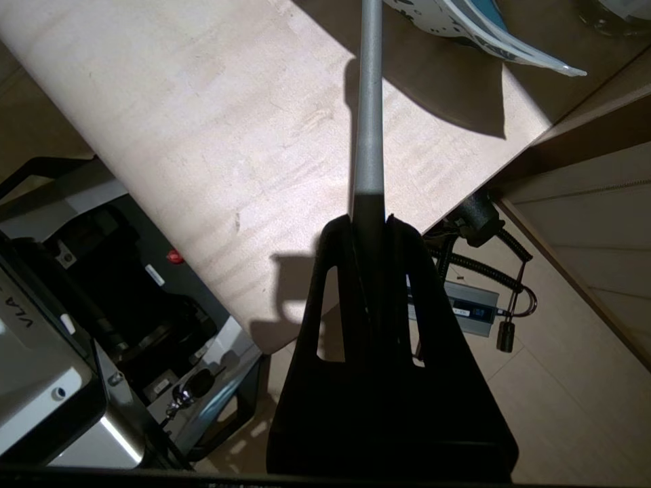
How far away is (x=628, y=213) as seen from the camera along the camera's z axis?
644 mm

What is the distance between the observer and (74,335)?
409 millimetres

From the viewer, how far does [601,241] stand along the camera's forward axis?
764 millimetres

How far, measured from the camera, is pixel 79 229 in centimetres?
77.2

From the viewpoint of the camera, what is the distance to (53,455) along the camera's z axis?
0.374 m

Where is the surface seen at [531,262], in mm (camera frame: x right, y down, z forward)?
(472, 42, 996)

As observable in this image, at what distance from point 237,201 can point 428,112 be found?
11.7 centimetres

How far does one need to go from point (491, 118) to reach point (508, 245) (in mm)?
827

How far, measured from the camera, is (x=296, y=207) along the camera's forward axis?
242 mm

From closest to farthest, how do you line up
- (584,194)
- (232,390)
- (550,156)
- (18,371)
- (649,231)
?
(550,156) → (18,371) → (649,231) → (584,194) → (232,390)

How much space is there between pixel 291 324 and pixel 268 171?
0.279 ft

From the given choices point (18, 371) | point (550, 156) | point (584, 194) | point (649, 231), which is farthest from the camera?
point (584, 194)

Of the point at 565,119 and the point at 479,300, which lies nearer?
the point at 565,119

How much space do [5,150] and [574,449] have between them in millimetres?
1468

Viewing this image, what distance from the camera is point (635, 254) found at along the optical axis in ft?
2.325

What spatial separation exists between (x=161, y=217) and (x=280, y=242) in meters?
0.071

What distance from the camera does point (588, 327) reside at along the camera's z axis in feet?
3.276

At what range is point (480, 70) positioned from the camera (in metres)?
0.242

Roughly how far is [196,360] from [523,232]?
0.755m

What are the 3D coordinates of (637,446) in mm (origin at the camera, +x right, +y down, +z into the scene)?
(729, 474, 1003)

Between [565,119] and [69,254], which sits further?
[69,254]

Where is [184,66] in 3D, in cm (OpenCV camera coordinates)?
(-7.6, -9.7, 24.0)

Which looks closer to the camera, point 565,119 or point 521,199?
point 565,119
